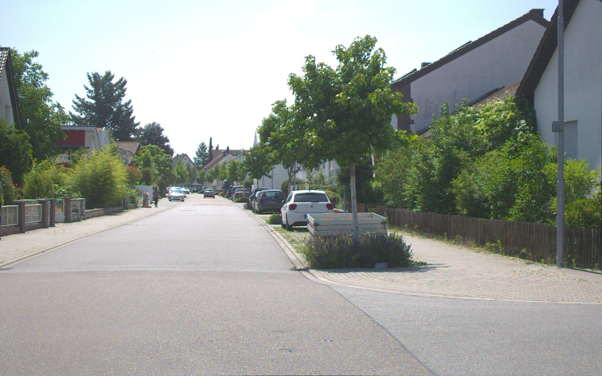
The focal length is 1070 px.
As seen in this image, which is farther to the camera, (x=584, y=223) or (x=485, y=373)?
(x=584, y=223)

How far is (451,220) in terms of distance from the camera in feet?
98.0

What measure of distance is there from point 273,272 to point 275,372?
12.3 metres

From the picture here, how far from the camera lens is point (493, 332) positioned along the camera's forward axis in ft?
37.8

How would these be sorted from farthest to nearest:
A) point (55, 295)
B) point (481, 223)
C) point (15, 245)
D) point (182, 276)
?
point (15, 245), point (481, 223), point (182, 276), point (55, 295)

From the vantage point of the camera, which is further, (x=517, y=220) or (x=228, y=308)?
(x=517, y=220)

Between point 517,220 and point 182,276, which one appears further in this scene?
point 517,220

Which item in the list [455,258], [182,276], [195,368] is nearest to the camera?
[195,368]

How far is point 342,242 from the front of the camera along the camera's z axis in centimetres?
2379

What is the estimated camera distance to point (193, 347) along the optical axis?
410 inches

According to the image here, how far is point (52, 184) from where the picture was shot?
54.0m

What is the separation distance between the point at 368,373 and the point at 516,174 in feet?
58.8

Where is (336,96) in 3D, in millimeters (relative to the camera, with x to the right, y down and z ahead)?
(764, -1771, 21723)

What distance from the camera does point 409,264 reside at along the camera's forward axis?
21.1 meters

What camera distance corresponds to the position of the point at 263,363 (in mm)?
9494

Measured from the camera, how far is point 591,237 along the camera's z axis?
64.0ft

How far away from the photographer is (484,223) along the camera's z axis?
26105 millimetres

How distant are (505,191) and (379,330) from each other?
1503 cm

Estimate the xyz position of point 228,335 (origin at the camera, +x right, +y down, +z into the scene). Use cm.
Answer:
(-74, 158, 1124)

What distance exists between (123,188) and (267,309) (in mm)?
48850

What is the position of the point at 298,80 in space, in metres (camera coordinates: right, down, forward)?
(0.00, -2.11, 22.07)

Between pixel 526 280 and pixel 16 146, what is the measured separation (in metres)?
32.2

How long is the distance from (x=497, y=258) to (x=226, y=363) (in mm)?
15194
